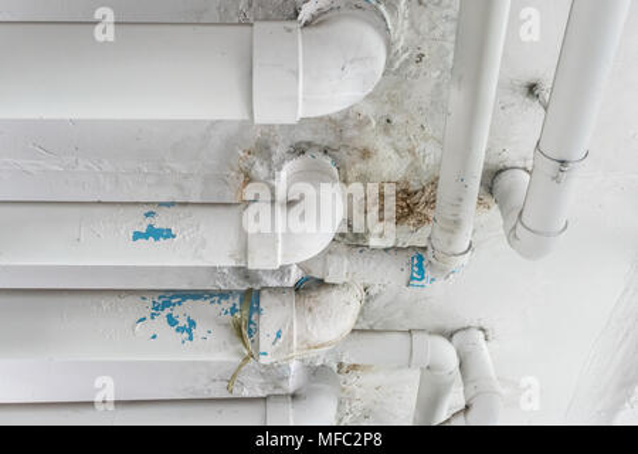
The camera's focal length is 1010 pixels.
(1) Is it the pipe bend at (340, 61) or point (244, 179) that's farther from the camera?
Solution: Point (244, 179).
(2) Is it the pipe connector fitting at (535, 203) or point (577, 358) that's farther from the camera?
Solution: Point (577, 358).
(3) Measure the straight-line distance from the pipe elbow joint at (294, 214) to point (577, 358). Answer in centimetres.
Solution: 77.8 centimetres.
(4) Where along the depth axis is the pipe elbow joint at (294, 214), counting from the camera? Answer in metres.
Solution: 1.620 metres.
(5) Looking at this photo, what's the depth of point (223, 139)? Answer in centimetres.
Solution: 172.2 centimetres.
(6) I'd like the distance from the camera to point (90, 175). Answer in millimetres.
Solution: 1764 millimetres.
